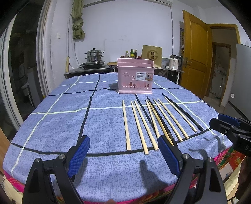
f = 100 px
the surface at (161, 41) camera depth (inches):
54.2
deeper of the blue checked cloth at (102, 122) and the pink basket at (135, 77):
pink basket
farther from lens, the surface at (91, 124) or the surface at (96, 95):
surface at (96, 95)
